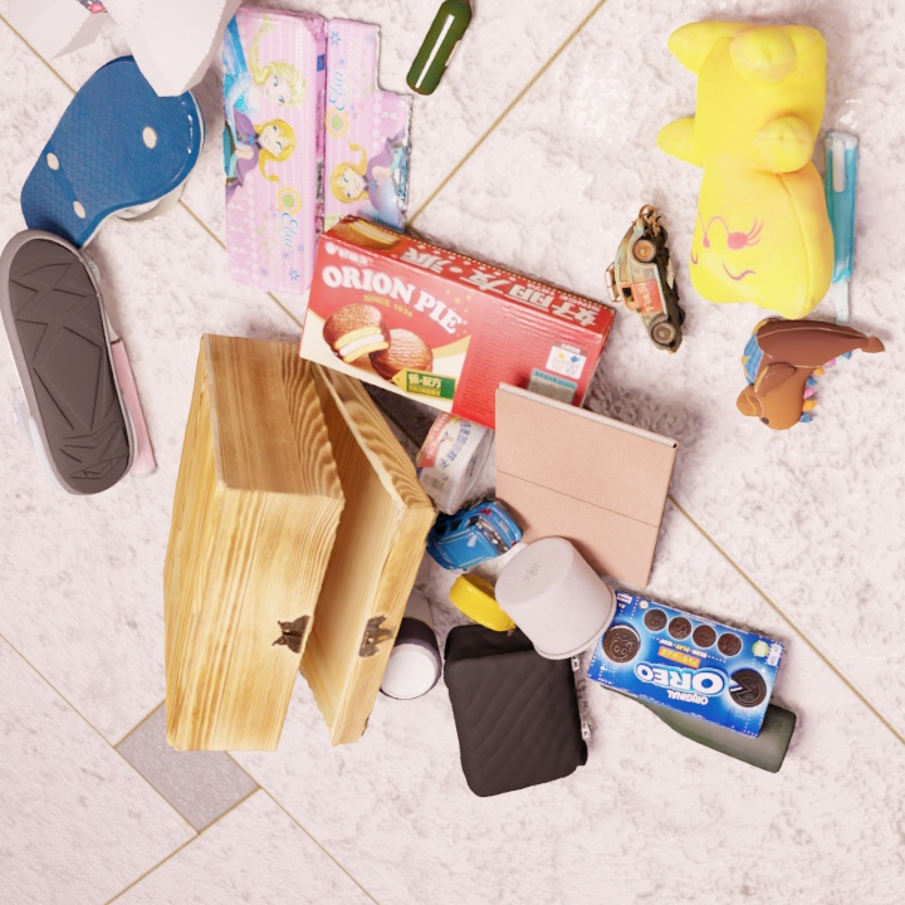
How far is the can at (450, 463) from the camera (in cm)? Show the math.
Endpoints: (449, 414), (449, 514)
True size ≈ 8.5 cm
Size in pixels = 514 - 414 = 100 px
Focal length ≈ 1150 px
Distance = focal length × true size / size in pixels = 1150 × 8.5 / 100 = 97.8 cm
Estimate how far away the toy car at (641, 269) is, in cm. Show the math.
Endpoints: (641, 207), (673, 352)
True size ≈ 11.1 cm
Size in pixels = √((673 - 641)² + (352 - 207)²) = 148 px
Distance = focal length × true size / size in pixels = 1150 × 11.1 / 148 = 86.2 cm
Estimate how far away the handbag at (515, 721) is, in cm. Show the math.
Endpoints: (475, 624), (510, 792)
True size ≈ 16.0 cm
Size in pixels = √((510 - 475)² + (792 - 624)²) = 172 px
Distance = focal length × true size / size in pixels = 1150 × 16.0 / 172 = 107.0 cm
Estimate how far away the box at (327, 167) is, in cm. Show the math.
Endpoints: (300, 12), (300, 294)
True size ≈ 22.9 cm
Size in pixels = 294 - 12 = 282 px
Distance = focal length × true size / size in pixels = 1150 × 22.9 / 282 = 93.4 cm
